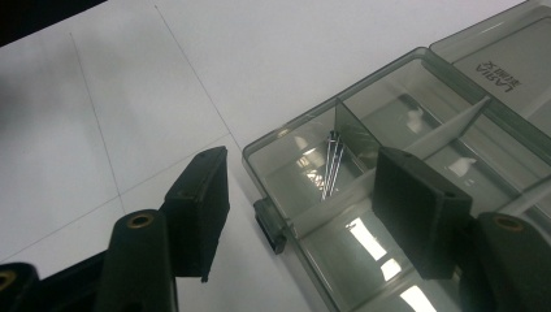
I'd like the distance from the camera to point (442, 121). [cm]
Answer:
19.2 centimeters
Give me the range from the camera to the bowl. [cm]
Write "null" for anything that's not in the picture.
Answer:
null
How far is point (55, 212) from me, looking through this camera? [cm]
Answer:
20.7 centimeters
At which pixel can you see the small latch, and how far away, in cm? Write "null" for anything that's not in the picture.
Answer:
(269, 228), 14.9 centimeters
